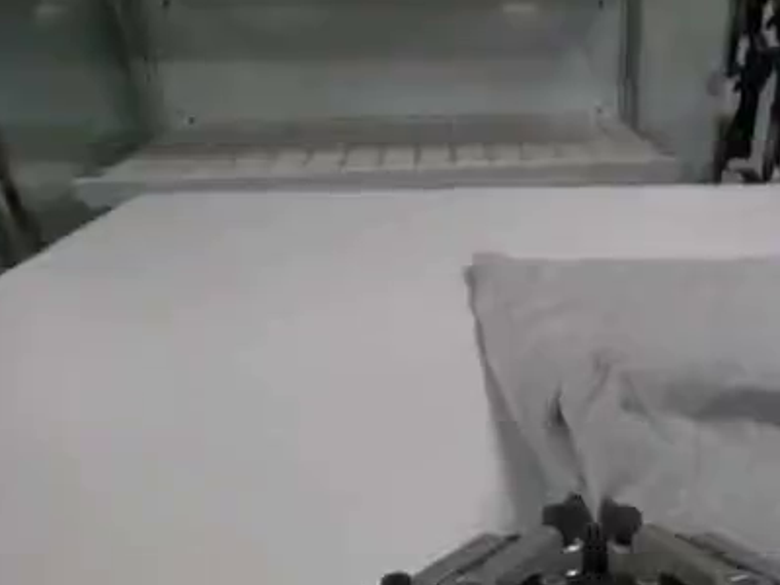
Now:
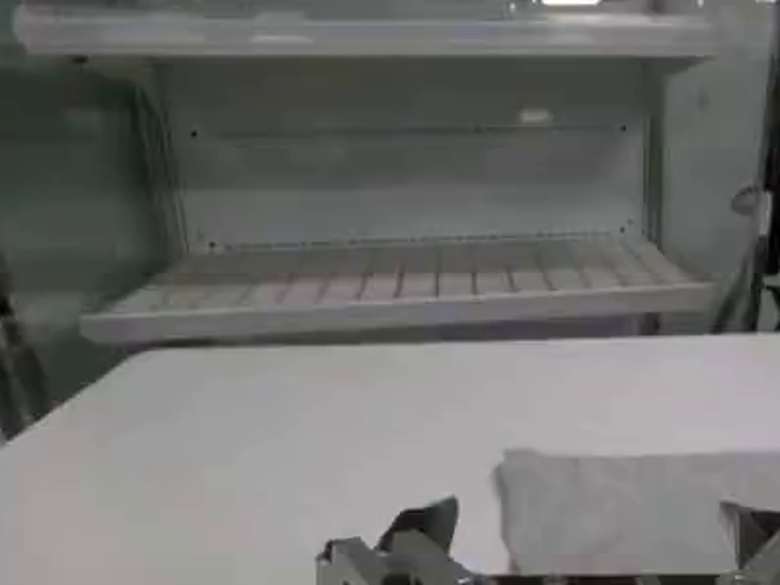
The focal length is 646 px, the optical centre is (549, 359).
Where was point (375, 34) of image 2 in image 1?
out of view
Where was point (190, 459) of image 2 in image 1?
[200, 263]
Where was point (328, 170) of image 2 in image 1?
[305, 43]
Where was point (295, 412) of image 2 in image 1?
[289, 234]
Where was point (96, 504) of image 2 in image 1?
[125, 290]
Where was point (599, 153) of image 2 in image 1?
[576, 29]
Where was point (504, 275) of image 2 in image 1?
[479, 148]
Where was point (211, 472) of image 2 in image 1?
[220, 272]
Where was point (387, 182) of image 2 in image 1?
[364, 57]
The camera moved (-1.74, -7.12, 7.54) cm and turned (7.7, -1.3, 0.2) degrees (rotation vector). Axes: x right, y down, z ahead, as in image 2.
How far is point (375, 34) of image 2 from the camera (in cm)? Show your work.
In image 1: out of view, so can't triangulate
Depth by eye ≈ 80.7 cm
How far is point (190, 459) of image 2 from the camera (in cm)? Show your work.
In image 1: (200, 263)
Lens distortion: small
Without the rotation = (200, 263) rotated by (-7.7, 1.3, -0.2) degrees = (222, 352)
Shift in y = 352 - 459 = -107 px
Pixels from centre = 352 - 359 = -7 px
Depth = (focal length × move down - pixels from centre × move ahead) / shift = (646 × (-7.12) - (-7) × 7.54) / (-107) = (-4599.52 - (-52.78)) / (-107) = -4546.74 / (-107) = 42.5 cm
